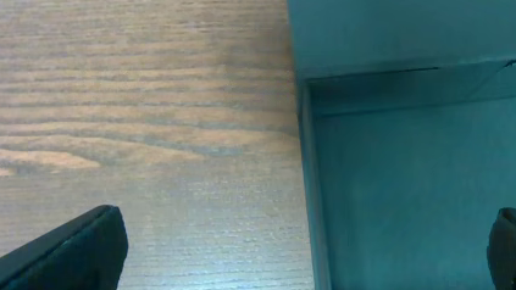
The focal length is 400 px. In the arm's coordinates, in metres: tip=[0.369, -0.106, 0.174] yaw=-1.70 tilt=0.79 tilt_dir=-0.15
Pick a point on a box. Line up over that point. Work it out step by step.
Box: at (481, 107)
Spot straight below the gripper: (295, 227)
Gap right in the picture ≈ 0.136 m
Gap up in the picture ≈ 0.085 m
Picture right, in the arm's axes = (cos(yaw), sin(yaw)) = (cos(-1.70), sin(-1.70)) = (-0.129, -0.992)
Picture up, in the arm's axes = (-sin(yaw), cos(yaw)) = (0.992, -0.129)
Move = gap right · picture right + gap up · picture up = 0.136 · (-0.129, -0.992) + 0.085 · (0.992, -0.129) = (0.067, -0.146) m
New position = tip + move = (0.369, -0.106) + (0.067, -0.146) = (0.436, -0.252) m
Distance to move = √(0.067² + (-0.146)²) = 0.161 m
Lined up to begin with (within 0.02 m)? 0.161 ≥ 0.02, so no
